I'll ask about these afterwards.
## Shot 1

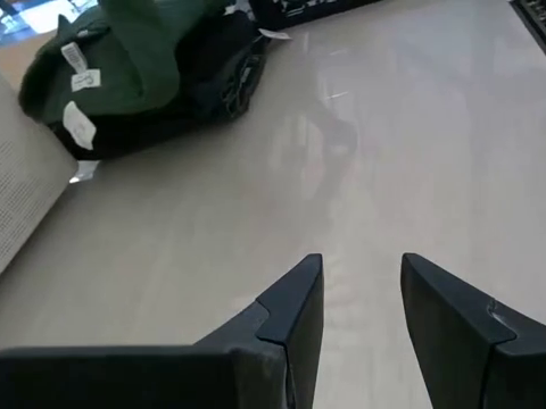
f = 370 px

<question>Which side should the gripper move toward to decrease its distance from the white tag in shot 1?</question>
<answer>Left</answer>
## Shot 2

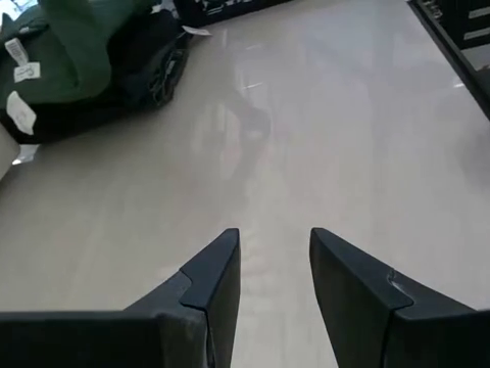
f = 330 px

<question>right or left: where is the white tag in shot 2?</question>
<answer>Left</answer>
